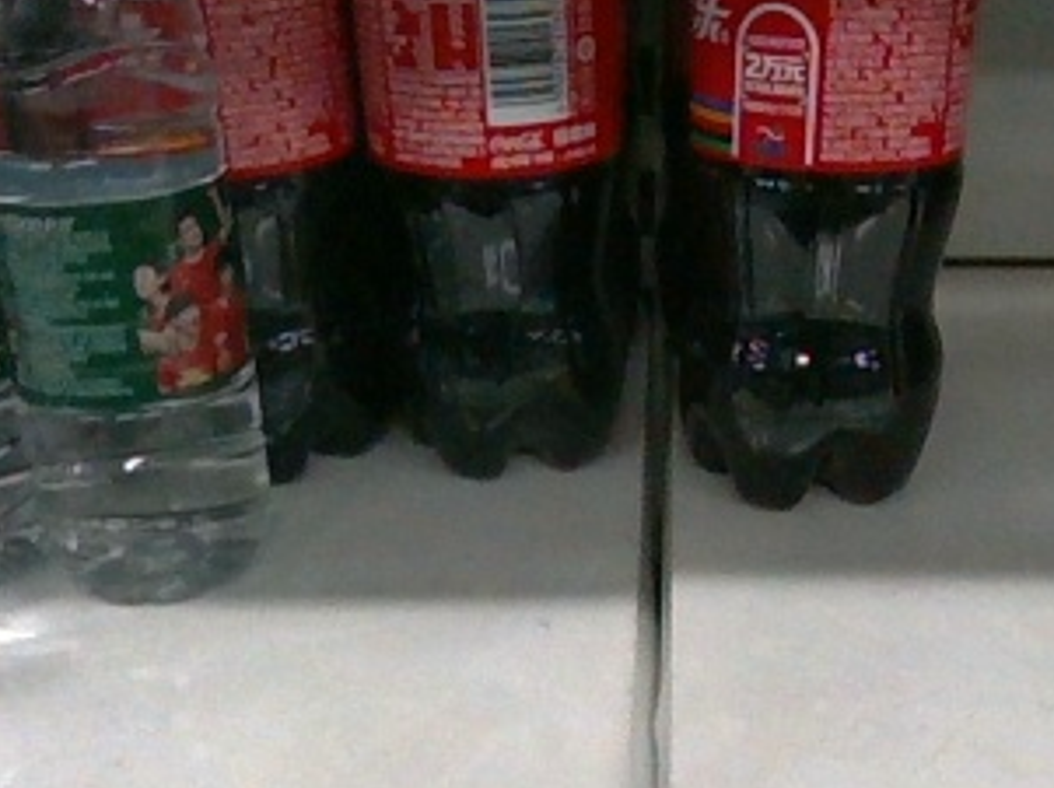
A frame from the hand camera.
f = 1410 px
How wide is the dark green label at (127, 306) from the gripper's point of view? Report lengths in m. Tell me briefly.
The span of the dark green label at (127, 306) from edge to edge is 0.057 metres.
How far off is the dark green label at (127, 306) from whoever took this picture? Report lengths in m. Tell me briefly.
The range from the camera to the dark green label at (127, 306) is 0.347 metres.
